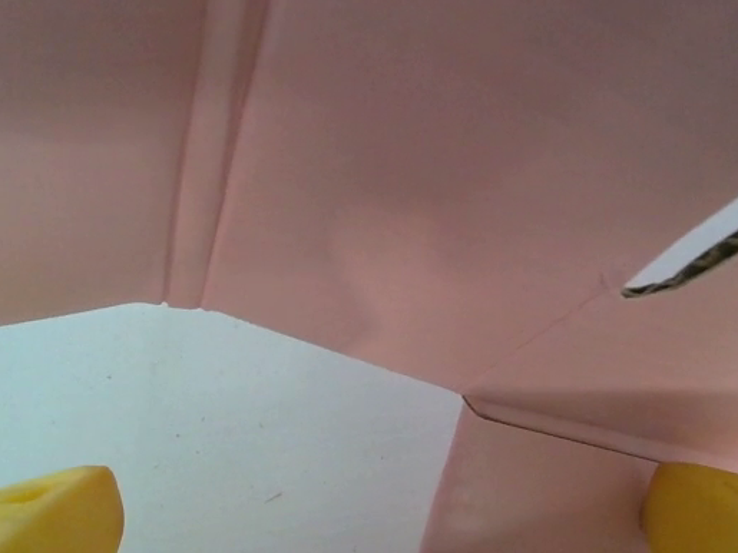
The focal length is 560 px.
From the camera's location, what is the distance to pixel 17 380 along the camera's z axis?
0.136 m

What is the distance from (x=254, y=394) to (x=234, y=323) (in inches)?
0.72

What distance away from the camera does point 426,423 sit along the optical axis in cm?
13.1

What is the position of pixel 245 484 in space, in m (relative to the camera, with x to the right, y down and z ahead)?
(-0.028, 0.048, 0.129)

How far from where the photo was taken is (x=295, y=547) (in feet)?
0.410

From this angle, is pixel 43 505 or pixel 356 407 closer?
pixel 43 505

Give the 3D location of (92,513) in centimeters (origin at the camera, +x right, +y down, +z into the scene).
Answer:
(-4.2, 3.6, 8.6)

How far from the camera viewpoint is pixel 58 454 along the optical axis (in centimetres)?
13.2

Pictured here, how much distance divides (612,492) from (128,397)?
0.353 ft

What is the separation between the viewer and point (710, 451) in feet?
0.305

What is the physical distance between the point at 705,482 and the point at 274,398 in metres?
0.089

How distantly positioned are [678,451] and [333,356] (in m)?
0.075

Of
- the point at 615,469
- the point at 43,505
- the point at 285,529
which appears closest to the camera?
the point at 43,505

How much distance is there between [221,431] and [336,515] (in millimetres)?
33

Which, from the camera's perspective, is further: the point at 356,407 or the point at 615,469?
the point at 356,407

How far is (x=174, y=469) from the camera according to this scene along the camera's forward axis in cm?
13.0

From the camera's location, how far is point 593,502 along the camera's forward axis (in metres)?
0.098

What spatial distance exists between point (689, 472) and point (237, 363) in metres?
0.097

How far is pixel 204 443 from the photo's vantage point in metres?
0.131

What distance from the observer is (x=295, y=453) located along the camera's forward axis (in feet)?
0.427

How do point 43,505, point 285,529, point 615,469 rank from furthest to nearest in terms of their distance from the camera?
point 285,529
point 615,469
point 43,505

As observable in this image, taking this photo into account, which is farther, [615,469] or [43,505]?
[615,469]

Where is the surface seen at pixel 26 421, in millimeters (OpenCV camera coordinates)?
(-81, 35, 134)
